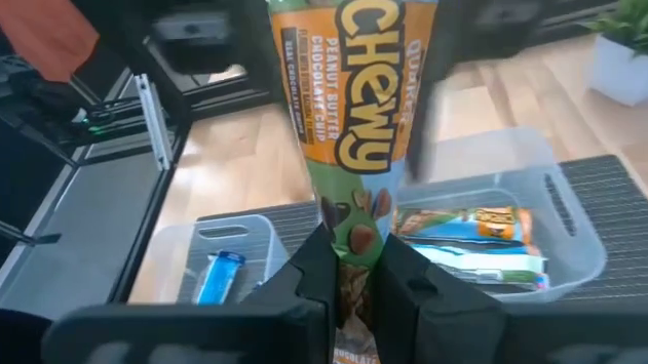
the granola bar at column 353, row 100/the spot at column 213, row 84 farther from lens: The spot at column 213, row 84
the spot at column 106, row 127 to the granola bar at column 353, row 100 dist: 72.2cm
sensor-to-spot at column 106, row 127 distance: 63.9cm
